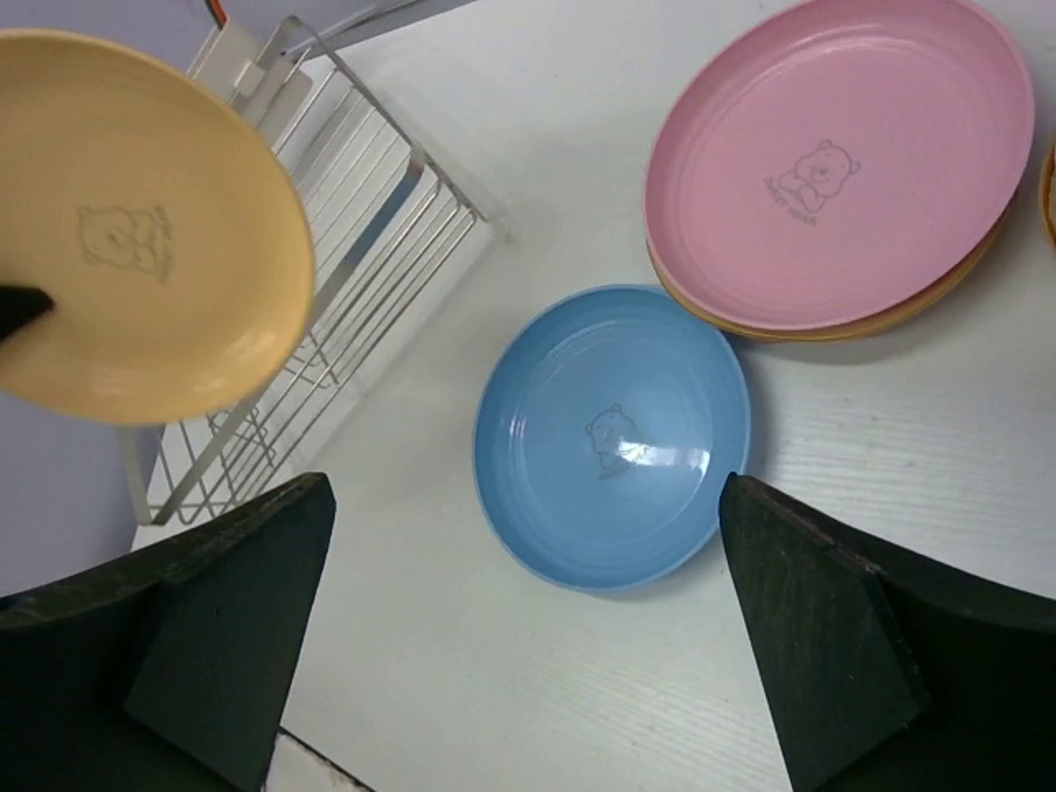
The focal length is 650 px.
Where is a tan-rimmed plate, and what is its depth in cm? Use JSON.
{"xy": [152, 213], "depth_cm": 33.2}
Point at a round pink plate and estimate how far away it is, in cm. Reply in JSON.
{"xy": [845, 152], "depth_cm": 36.1}
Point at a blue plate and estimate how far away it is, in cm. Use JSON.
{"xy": [614, 419], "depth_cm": 43.0}
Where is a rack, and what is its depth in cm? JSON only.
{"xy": [347, 131], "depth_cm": 69.5}
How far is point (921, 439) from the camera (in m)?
0.33
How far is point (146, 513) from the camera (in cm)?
56.2
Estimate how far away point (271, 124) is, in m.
0.67
